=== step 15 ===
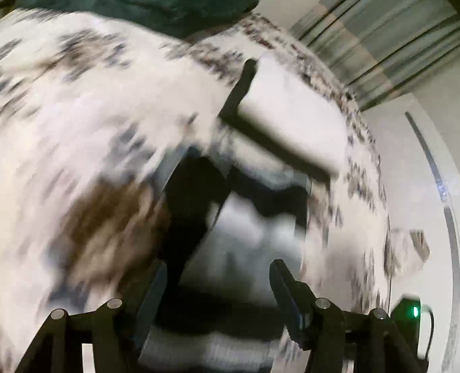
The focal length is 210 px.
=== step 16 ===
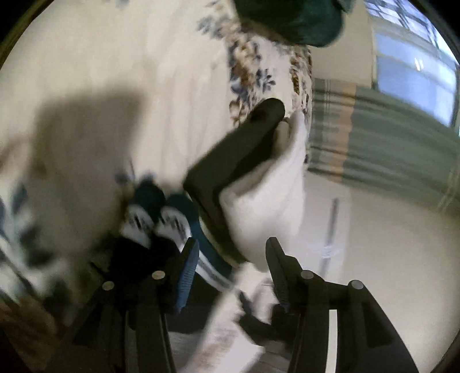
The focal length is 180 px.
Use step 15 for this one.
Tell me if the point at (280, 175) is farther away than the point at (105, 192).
yep

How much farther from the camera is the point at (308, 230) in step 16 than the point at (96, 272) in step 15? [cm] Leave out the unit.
97.2

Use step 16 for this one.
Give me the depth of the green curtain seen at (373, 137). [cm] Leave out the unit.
104.2

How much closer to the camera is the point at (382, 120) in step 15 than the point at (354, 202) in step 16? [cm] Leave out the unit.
19.0

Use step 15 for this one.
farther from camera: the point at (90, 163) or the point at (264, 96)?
point at (264, 96)

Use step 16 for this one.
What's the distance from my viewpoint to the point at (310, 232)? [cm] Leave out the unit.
114.5

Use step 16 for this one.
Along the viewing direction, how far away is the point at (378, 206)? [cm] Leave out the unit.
121.9

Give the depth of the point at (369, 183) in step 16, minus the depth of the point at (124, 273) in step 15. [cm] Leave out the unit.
110.2

